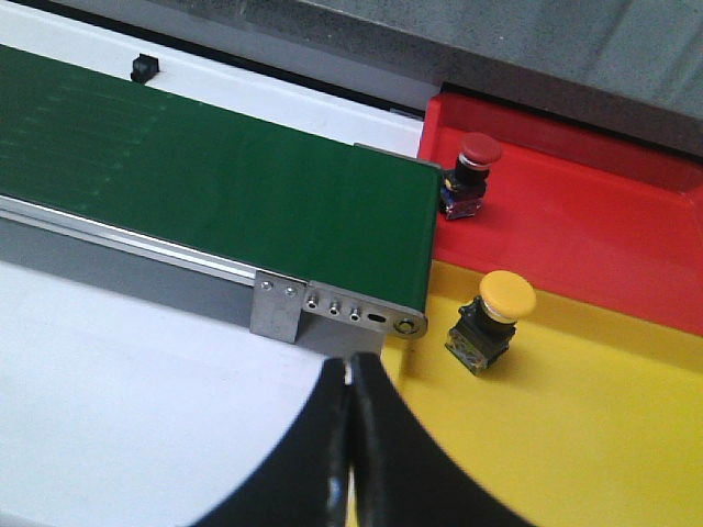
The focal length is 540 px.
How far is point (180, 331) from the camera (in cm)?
38.1
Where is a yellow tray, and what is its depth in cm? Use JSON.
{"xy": [579, 428], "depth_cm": 38.5}
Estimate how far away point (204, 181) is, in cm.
38.3
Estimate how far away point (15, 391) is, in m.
0.332
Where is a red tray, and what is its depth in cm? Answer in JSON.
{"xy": [591, 213], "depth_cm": 55.0}
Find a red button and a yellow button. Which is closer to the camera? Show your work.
Red button: pixel (481, 148), depth ≈ 46.0 cm
Yellow button: pixel (509, 295), depth ≈ 35.4 cm
Depths: 35.4 < 46.0
Closer: yellow button
